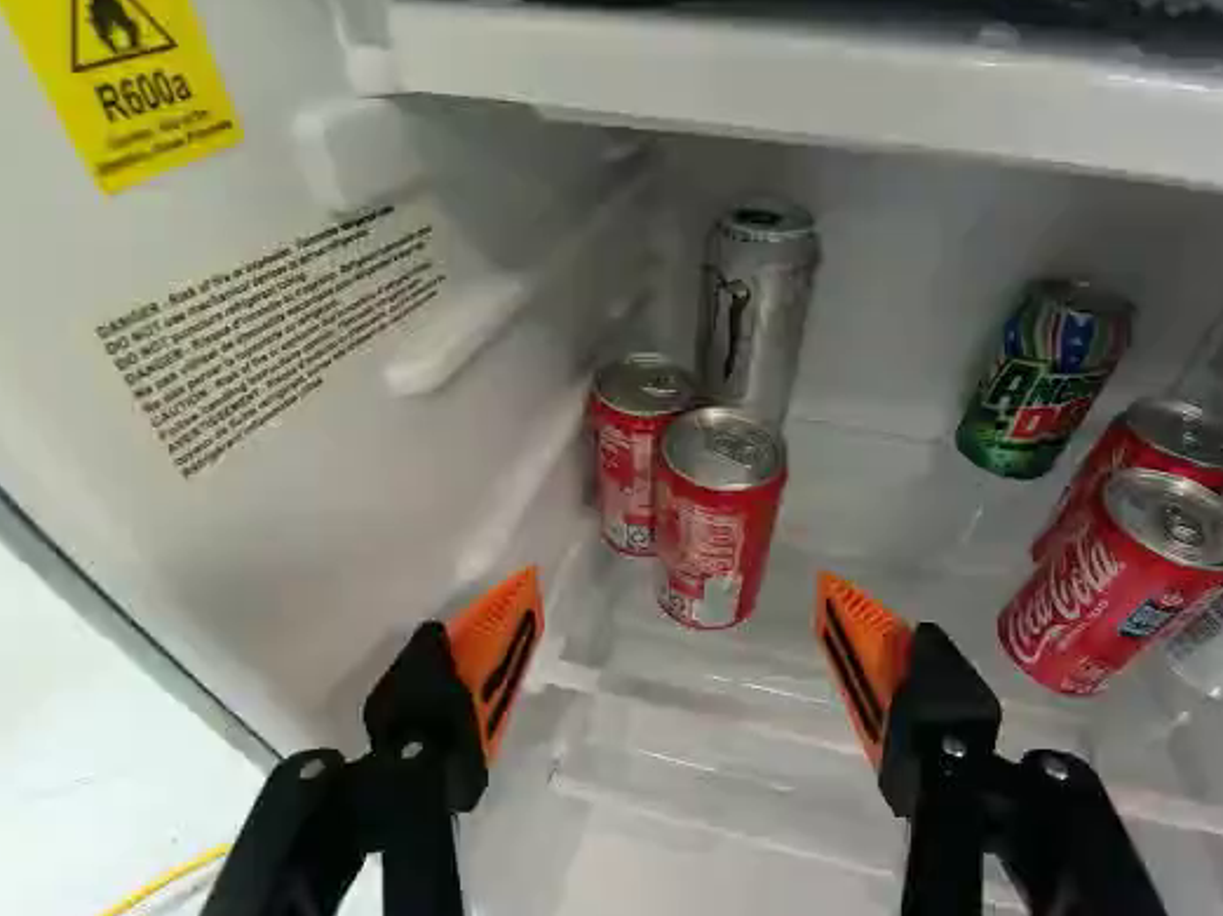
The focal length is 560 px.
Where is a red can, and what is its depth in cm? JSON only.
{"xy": [717, 520], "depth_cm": 24.1}
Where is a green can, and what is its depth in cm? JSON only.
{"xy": [1041, 384], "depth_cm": 34.1}
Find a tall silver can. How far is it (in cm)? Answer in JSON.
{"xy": [757, 315], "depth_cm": 31.0}
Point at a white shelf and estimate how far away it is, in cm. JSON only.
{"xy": [890, 95], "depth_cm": 10.4}
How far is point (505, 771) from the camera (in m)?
0.308
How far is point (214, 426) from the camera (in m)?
0.109
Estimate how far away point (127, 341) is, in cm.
9.1
